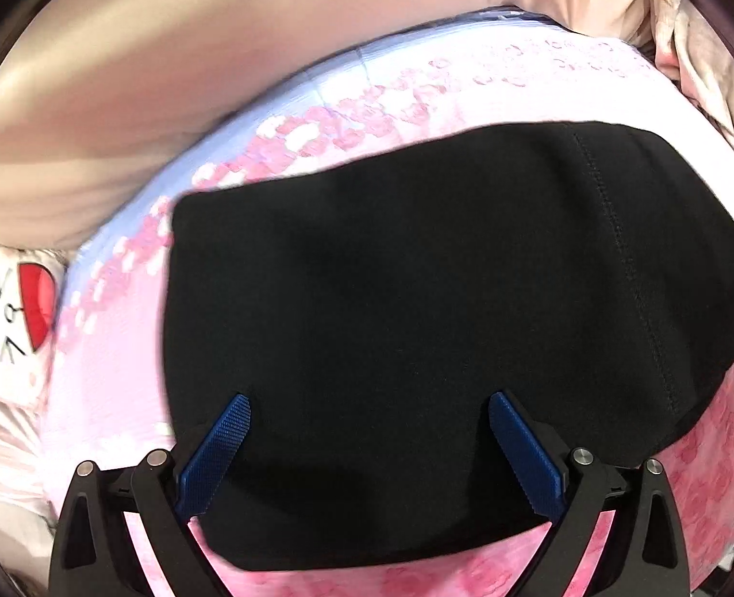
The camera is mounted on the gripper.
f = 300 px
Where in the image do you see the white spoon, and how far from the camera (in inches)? The camera can't see the white spoon from here.
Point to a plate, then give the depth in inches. There isn't a plate in this view.
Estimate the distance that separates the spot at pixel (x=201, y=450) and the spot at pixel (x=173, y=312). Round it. 5 inches
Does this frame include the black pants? yes
